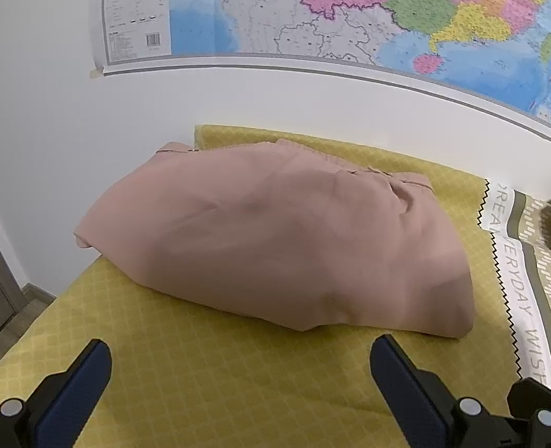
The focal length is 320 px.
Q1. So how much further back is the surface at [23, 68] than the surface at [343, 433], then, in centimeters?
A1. Roughly 31.9 cm.

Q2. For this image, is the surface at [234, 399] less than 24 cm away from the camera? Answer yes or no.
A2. Yes.

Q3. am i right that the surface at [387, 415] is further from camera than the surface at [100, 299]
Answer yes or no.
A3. No.

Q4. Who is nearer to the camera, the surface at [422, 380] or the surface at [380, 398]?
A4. The surface at [422, 380].

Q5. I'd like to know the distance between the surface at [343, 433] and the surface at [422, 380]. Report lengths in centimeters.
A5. Roughly 10.6 cm.

